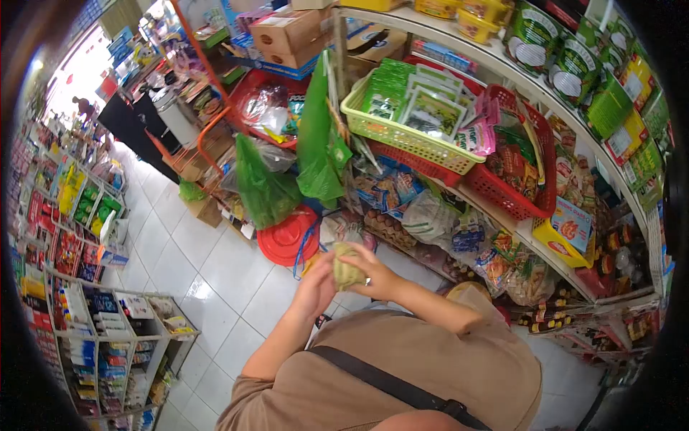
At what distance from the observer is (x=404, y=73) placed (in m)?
0.467

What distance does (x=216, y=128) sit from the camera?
2.665 ft

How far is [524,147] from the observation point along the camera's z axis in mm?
470

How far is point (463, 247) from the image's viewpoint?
768 mm

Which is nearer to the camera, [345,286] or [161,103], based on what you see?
[345,286]

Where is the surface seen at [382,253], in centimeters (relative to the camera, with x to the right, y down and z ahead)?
(25.2, 33.5, 148.7)

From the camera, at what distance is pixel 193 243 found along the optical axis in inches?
58.04

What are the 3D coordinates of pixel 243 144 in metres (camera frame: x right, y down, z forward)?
(-0.361, -0.214, 0.694)

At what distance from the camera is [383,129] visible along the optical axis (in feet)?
1.428

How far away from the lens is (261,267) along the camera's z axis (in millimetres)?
1424

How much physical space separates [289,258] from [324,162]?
2.106 ft

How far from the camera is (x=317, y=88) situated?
0.475m

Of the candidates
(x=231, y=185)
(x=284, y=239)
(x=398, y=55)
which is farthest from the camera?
(x=284, y=239)

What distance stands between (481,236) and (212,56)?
1.932 meters

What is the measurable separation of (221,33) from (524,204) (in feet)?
4.652

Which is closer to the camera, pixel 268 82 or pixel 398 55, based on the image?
pixel 398 55

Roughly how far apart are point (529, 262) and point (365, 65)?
1.091 meters

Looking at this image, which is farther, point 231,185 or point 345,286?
point 231,185

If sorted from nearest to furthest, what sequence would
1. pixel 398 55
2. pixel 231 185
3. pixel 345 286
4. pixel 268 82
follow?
pixel 345 286 → pixel 398 55 → pixel 231 185 → pixel 268 82

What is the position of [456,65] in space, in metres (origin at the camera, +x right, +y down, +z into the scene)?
(0.925, -1.167, 1.401)

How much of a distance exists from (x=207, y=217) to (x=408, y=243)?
1359 mm

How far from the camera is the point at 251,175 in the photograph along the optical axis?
29.69 inches

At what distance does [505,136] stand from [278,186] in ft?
2.763
